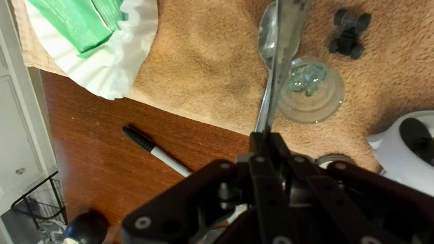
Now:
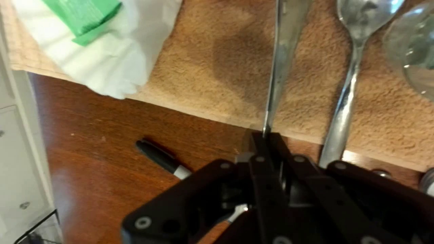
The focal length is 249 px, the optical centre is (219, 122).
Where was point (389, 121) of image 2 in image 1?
[292, 125]
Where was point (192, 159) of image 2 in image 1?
[164, 142]
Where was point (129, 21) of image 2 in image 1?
[116, 56]
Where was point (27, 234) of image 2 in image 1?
[24, 197]
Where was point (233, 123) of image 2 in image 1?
[193, 118]
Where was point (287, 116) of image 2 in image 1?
[229, 116]
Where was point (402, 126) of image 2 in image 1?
[301, 128]
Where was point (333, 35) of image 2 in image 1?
[257, 65]
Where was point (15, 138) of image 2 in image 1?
[9, 108]
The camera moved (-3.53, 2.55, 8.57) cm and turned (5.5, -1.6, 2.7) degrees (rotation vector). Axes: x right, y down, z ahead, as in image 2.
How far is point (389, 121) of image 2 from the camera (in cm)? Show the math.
Same point in image 1: (292, 125)
Lens distortion: small
Without the rotation = (292, 125) rotated by (-5.5, 1.6, -2.7) degrees = (301, 145)
Parallax in x = 301 - 389 = -88 px
Pixels from centre = 301 - 219 = 82 px
Depth = (focal length · move right - pixels from centre · move ahead) / parallax = (249 · (-3.53) - 82 · 8.57) / (-88) = (-878.97 - 702.74) / (-88) = -1581.71 / (-88) = 18.0 cm
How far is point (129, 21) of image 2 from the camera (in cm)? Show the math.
Same point in image 1: (116, 56)
Lens distortion: small
Without the rotation = (116, 56) rotated by (-5.5, 1.6, -2.7) degrees = (124, 86)
Parallax in y = 86 - 21 = 65 px
Pixels from centre = 86 - 122 = -36 px
Depth = (focal length · move down - pixels from centre · move ahead) / parallax = (249 · 2.55 - (-36) · 8.57) / 65 = (634.95 - (-308.52)) / 65 = 943.47 / 65 = 14.5 cm
